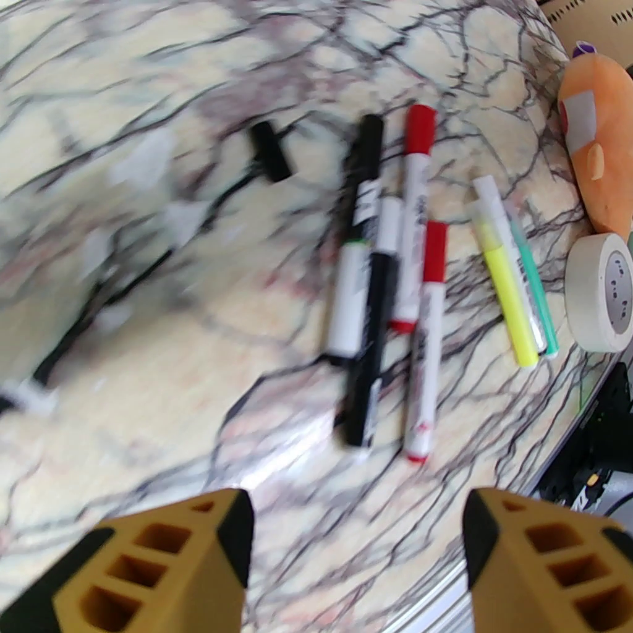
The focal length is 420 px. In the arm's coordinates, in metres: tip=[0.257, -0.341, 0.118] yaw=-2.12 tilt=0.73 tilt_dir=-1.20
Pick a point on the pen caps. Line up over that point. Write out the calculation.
Pen caps: pixel (421, 127)
Where the gripper would land: (229, 417)
Offset right in the image ≈ 0.106 m
Offset up in the image ≈ 0.168 m
Image right, in the arm's axes = (cos(yaw), sin(yaw)) = (cos(-2.12), sin(-2.12)) = (-0.522, -0.853)
Image up, in the arm's axes = (-sin(yaw), cos(yaw)) = (0.853, -0.522)
Move = offset right * image right + offset up * image up = 0.106 * (-0.522, -0.853) + 0.168 * (0.853, -0.522) = (0.088, -0.178) m
Target = tip + move = (0.257, -0.341) + (0.088, -0.178) = (0.345, -0.519) m
Length of the move = sqrt(0.088^2 + (-0.178)^2) = 0.199 m
Lined up already (within 0.02 m)? 0.199 >= 0.02, so no
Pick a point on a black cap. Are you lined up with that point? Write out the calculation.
Black cap: pixel (270, 151)
Where the gripper would land: (229, 417)
Offset right in the image ≈ 0.013 m
Offset up in the image ≈ 0.129 m
Image right, in the arm's axes = (cos(yaw), sin(yaw)) = (cos(-2.12), sin(-2.12)) = (-0.522, -0.853)
Image up, in the arm's axes = (-sin(yaw), cos(yaw)) = (0.853, -0.522)
Move = offset right * image right + offset up * image up = 0.013 * (-0.522, -0.853) + 0.129 * (0.853, -0.522) = (0.103, -0.078) m
Target = tip + move = (0.257, -0.341) + (0.103, -0.078) = (0.360, -0.419) m
Length of the move = sqrt(0.103^2 + (-0.078)^2) = 0.129 m
Lined up (within 0.02 m)? 0.129 >= 0.02, so no
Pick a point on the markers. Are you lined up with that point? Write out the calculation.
Markers: pixel (370, 347)
Where the gripper would land: (229, 417)
Offset right in the image ≈ 0.071 m
Offset up in the image ≈ 0.034 m
Image right, in the arm's axes = (cos(yaw), sin(yaw)) = (cos(-2.12), sin(-2.12)) = (-0.522, -0.853)
Image up, in the arm's axes = (-sin(yaw), cos(yaw)) = (0.853, -0.522)
Move = offset right * image right + offset up * image up = 0.071 * (-0.522, -0.853) + 0.034 * (0.853, -0.522) = (-0.008, -0.078) m
Target = tip + move = (0.257, -0.341) + (-0.008, -0.078) = (0.249, -0.419) m
Length of the move = sqrt((-0.008)^2 + (-0.078)^2) = 0.078 m
Lined up (within 0.02 m)? 0.078 >= 0.02, so no
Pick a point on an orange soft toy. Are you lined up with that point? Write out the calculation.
Orange soft toy: pixel (603, 143)
Where the gripper would land: (229, 417)
Offset right in the image ≈ 0.303 m
Offset up in the image ≈ 0.214 m
Image right, in the arm's axes = (cos(yaw), sin(yaw)) = (cos(-2.12), sin(-2.12)) = (-0.522, -0.853)
Image up, in the arm's axes = (-sin(yaw), cos(yaw)) = (0.853, -0.522)
Move = offset right * image right + offset up * image up = 0.303 * (-0.522, -0.853) + 0.214 * (0.853, -0.522) = (0.024, -0.370) m
Target = tip + move = (0.257, -0.341) + (0.024, -0.370) = (0.281, -0.711) m
Length of the move = sqrt(0.024^2 + (-0.370)^2) = 0.371 m
Lined up (within 0.02 m)? 0.371 >= 0.02, so no
